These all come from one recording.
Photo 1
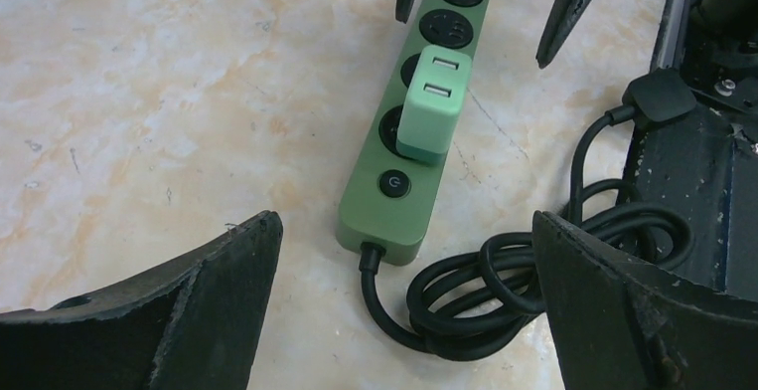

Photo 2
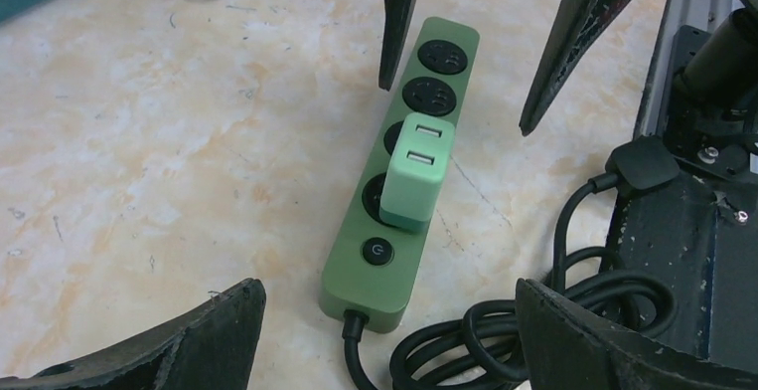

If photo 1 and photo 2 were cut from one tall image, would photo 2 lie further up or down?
up
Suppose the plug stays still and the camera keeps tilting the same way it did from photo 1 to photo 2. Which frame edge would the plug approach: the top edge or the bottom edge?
the bottom edge
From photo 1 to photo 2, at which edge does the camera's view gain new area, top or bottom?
top
